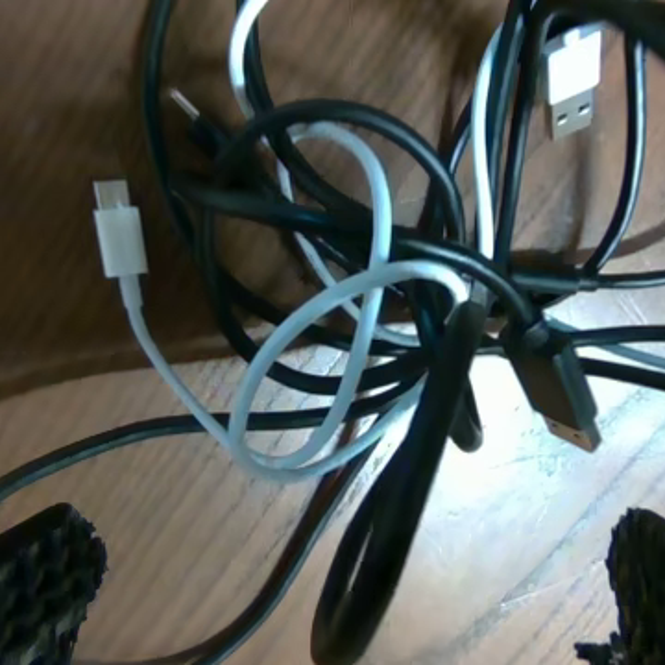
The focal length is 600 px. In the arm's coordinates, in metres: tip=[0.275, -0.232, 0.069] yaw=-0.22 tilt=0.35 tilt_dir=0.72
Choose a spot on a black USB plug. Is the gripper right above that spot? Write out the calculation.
Black USB plug: pixel (542, 353)
Going straight down, the gripper lands at: (294, 407)
Error right in the picture ≈ 0.043 m
Error up in the picture ≈ 0.025 m
Picture right, in the arm's axes = (cos(yaw), sin(yaw)) = (cos(-0.22), sin(-0.22)) = (0.976, -0.218)
Picture up, in the arm's axes = (-sin(yaw), cos(yaw)) = (0.218, 0.976)
Move = error right × picture right + error up × picture up = 0.043 × (0.976, -0.218) + 0.025 × (0.218, 0.976) = (0.047, 0.015) m
Goal = tip + move = (0.275, -0.232) + (0.047, 0.015) = (0.322, -0.217) m
Length of the move = √(0.047² + 0.015²) = 0.049 m
Lined up (within 0.02 m)? 0.049 ≥ 0.02, so no
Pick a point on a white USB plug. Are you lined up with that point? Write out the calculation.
White USB plug: pixel (569, 54)
Going straight down, the gripper lands at: (294, 407)
Error right in the picture ≈ 0.064 m
Error up in the picture ≈ 0.092 m
Picture right, in the arm's axes = (cos(yaw), sin(yaw)) = (cos(-0.22), sin(-0.22)) = (0.976, -0.218)
Picture up, in the arm's axes = (-sin(yaw), cos(yaw)) = (0.218, 0.976)
Move = error right × picture right + error up × picture up = 0.064 × (0.976, -0.218) + 0.092 × (0.218, 0.976) = (0.083, 0.076) m
Goal = tip + move = (0.275, -0.232) + (0.083, 0.076) = (0.358, -0.156) m
Length of the move = √(0.083² + 0.076²) = 0.113 m
Lined up (within 0.02 m)? 0.113 ≥ 0.02, so no
